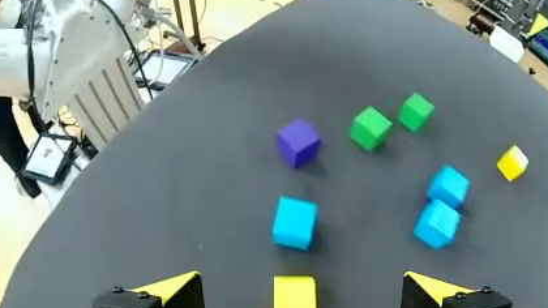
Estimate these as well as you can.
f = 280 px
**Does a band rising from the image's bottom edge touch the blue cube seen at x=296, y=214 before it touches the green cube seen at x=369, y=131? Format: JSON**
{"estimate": "yes"}

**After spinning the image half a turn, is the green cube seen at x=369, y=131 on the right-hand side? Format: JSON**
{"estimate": "no"}

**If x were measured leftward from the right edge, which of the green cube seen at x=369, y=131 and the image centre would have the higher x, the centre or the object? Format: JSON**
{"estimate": "the centre"}

